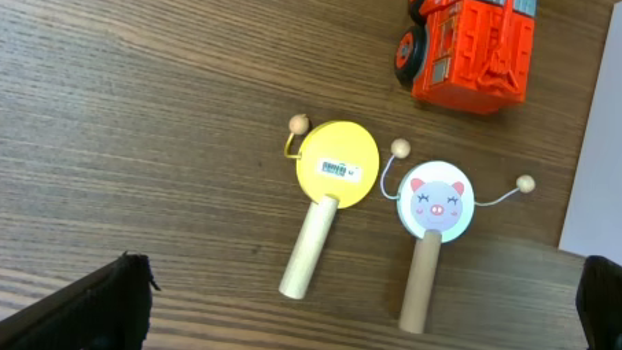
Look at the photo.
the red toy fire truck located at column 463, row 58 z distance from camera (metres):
0.22
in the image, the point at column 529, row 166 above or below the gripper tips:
above
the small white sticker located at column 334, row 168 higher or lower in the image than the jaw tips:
higher
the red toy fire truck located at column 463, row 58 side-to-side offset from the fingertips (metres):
right: 0.05
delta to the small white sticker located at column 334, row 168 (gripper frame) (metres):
left: 0.02; down: 0.06; forward: 0.14
